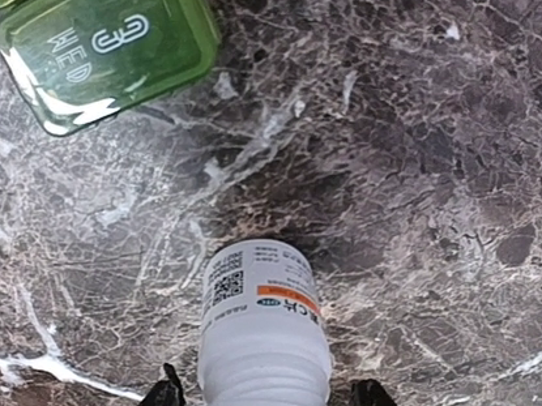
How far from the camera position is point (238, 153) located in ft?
0.380

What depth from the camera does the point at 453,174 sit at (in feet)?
0.402

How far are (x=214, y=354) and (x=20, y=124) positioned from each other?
7.9 cm

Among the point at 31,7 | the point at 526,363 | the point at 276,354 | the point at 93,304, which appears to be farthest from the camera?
the point at 526,363

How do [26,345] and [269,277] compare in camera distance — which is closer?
[269,277]

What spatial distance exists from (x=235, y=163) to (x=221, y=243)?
2.6 cm

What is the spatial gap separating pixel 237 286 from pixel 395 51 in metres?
0.072

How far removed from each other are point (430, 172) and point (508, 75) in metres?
0.036

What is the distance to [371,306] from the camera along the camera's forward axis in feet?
0.479

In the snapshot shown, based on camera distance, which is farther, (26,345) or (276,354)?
(26,345)

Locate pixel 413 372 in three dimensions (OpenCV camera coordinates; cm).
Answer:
(5.8, 6.9, 16.7)

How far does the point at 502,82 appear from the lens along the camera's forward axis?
0.109 metres

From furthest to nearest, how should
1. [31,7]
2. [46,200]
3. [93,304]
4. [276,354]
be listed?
[93,304] → [46,200] → [276,354] → [31,7]

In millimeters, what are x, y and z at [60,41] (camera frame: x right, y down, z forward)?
(-40, -30, 74)

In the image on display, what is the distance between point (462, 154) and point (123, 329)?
123mm

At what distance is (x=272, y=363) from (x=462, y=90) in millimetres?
84

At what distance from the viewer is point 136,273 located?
13.4cm

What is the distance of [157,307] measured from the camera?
0.463ft

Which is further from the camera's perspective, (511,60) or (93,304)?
(93,304)

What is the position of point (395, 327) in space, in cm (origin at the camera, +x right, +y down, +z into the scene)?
(4.4, 4.5, 15.2)

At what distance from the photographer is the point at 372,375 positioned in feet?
0.544

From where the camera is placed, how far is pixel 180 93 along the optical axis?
0.350 feet

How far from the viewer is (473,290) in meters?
0.147
